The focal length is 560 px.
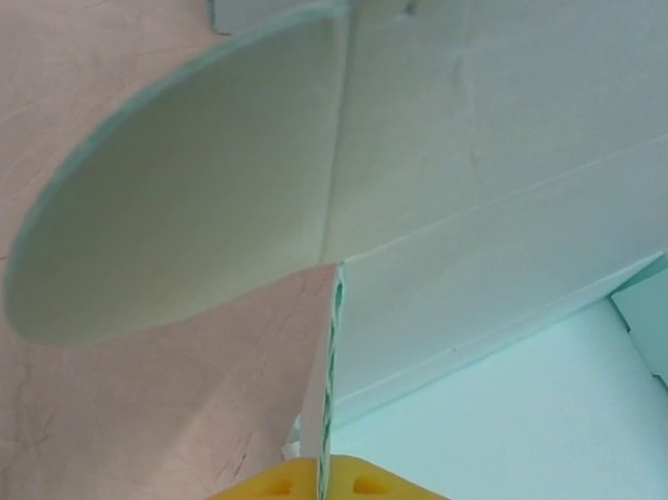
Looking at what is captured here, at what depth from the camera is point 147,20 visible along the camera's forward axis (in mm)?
248

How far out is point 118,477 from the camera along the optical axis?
180 mm

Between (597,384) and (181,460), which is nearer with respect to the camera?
(181,460)

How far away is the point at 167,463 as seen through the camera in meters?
0.184

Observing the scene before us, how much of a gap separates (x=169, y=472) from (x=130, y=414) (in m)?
0.024

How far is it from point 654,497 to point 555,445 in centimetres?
4.2

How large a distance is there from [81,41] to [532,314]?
0.212 meters

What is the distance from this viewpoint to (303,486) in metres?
0.078

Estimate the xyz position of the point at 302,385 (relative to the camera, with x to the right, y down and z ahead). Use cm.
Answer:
(-1.2, 5.0, 20.1)

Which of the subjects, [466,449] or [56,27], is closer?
[466,449]

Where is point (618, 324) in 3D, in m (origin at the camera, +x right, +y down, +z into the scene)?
(0.116, 0.030, 0.227)

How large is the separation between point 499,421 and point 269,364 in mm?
87

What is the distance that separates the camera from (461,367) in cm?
20.7

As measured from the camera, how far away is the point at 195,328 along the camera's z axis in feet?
0.663

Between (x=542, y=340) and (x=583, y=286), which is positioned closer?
(x=583, y=286)

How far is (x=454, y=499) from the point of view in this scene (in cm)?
19.1

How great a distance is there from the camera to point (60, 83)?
0.230 metres
